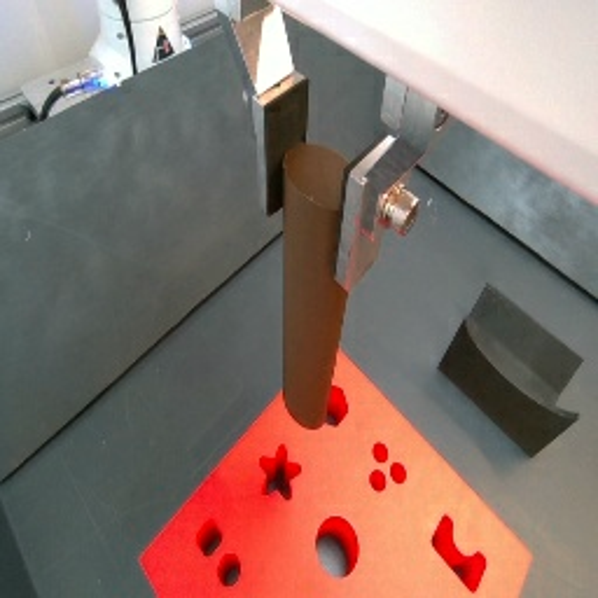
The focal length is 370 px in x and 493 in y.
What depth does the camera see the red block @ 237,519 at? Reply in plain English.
Measured from the camera, the red block @ 237,519 is 11.9 in away.

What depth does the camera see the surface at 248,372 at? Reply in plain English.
Measured from the camera, the surface at 248,372 is 16.6 in away.

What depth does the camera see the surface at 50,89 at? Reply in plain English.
Measured from the camera, the surface at 50,89 is 25.7 in away.

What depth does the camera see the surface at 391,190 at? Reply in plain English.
Measured from the camera, the surface at 391,190 is 4.6 in away.

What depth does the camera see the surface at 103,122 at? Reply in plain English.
Measured from the camera, the surface at 103,122 is 15.2 in away.

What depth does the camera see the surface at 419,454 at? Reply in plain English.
Measured from the camera, the surface at 419,454 is 13.2 in away.

